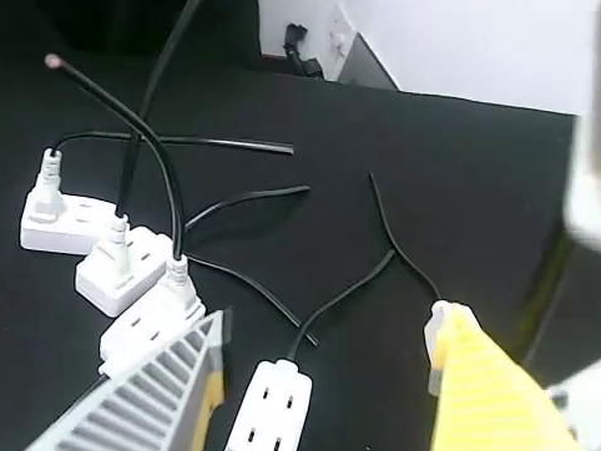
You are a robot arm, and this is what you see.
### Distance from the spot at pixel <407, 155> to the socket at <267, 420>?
27.7 cm

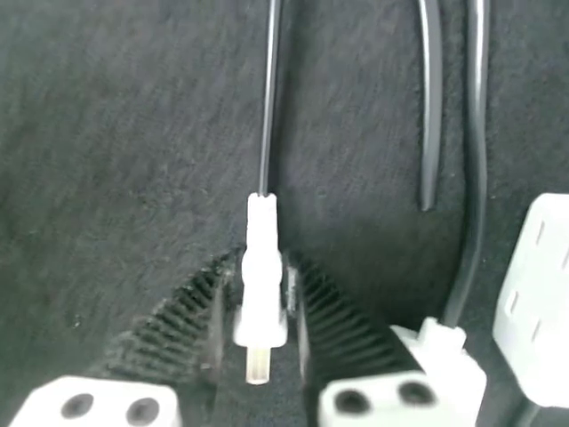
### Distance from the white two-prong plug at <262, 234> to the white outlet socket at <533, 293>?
7.1 cm

